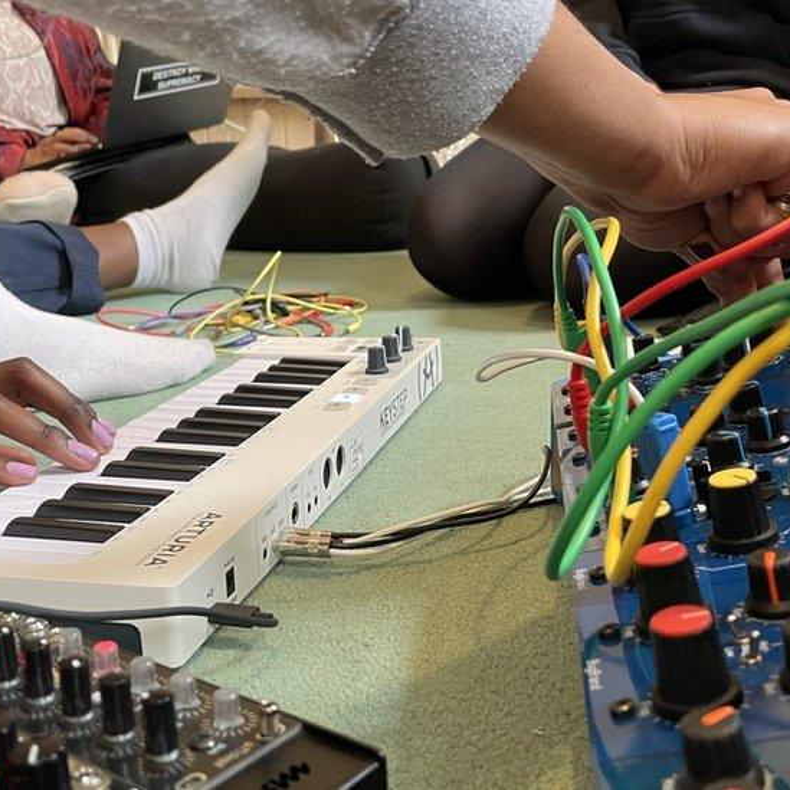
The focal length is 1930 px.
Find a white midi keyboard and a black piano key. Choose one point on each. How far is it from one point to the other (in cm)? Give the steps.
White midi keyboard: pixel (176, 495), depth ≈ 99.0 cm
Black piano key: pixel (61, 530), depth ≈ 94.9 cm
Gap in the image plane ≈ 5.5 cm
Depth gap = 99.0 - 94.9 = 4.1 cm
Straight-line distance = √(gap in the image plane² + depth gap²) = √(5.5² + 4.1²) = 6.9 cm
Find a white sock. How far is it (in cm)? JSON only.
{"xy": [12, 328], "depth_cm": 132.5}
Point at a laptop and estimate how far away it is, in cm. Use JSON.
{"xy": [150, 108], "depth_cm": 236.6}
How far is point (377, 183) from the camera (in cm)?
227.6
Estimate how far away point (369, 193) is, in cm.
229.3
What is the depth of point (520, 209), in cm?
180.3
